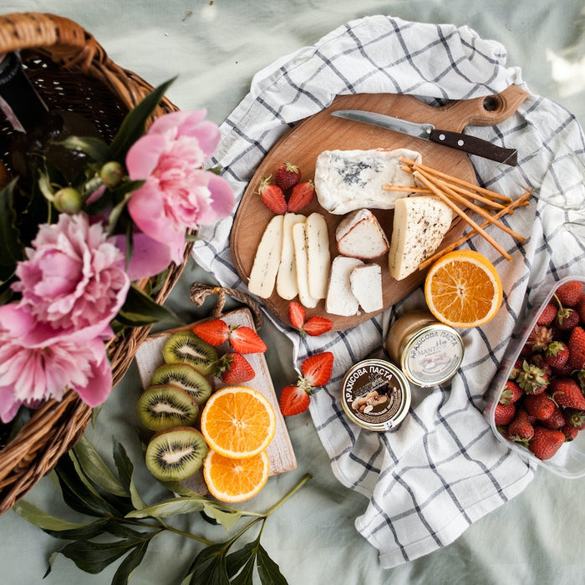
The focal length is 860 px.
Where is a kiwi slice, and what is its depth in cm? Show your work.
Pixel: (175, 454)
Endpoints: (148, 468), (204, 439)
Span in the image = √((204 − 148)² + (468 − 439)²) = 63 px
True span ≈ 6.4 cm
Depth = focal length × true span / span in the image = 860 × 6.4 / 63 = 87.4 cm
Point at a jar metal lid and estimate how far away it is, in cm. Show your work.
Pixel: (375, 394)
Endpoints: (355, 364), (397, 424)
Span in the image = √((397 − 355)² + (424 − 364)²) = 73 px
True span ≈ 7.6 cm
Depth = focal length × true span / span in the image = 860 × 7.6 / 73 = 89.5 cm
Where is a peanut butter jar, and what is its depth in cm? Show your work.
Pixel: (424, 348)
Endpoints: (394, 323), (454, 374)
Span in the image = √((454 − 394)² + (374 − 323)²) = 79 px
True span ≈ 8.1 cm
Depth = focal length × true span / span in the image = 860 × 8.1 / 79 = 88.2 cm
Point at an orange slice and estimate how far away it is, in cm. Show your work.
Pixel: (463, 289)
Endpoints: (437, 260), (490, 319)
Span in the image = √((490 − 437)² + (319 − 260)²) = 79 px
True span ≈ 8.1 cm
Depth = focal length × true span / span in the image = 860 × 8.1 / 79 = 88.2 cm
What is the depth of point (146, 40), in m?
0.882
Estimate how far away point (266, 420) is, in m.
0.878
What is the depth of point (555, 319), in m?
0.896
